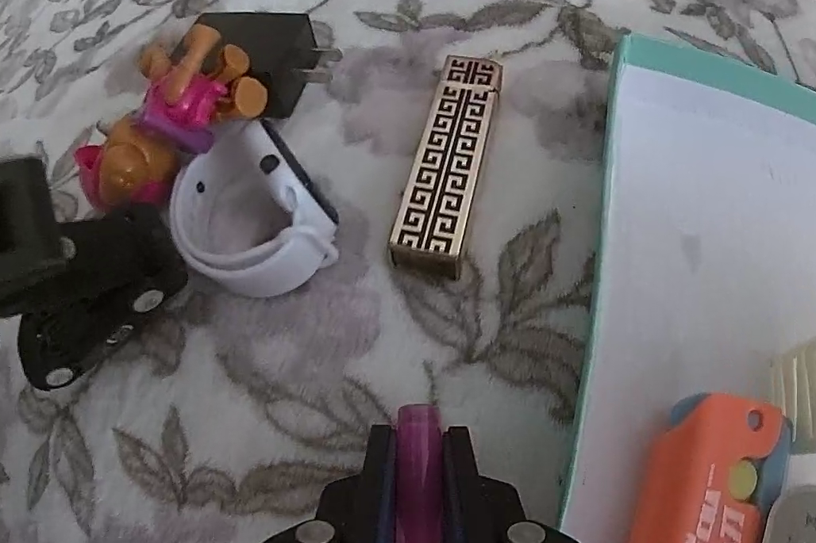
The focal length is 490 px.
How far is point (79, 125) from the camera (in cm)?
19.3
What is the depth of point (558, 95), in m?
0.16
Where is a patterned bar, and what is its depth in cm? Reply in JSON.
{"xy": [428, 234], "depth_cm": 13.3}
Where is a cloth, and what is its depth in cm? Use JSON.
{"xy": [207, 437], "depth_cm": 13.5}
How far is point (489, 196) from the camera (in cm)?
15.1
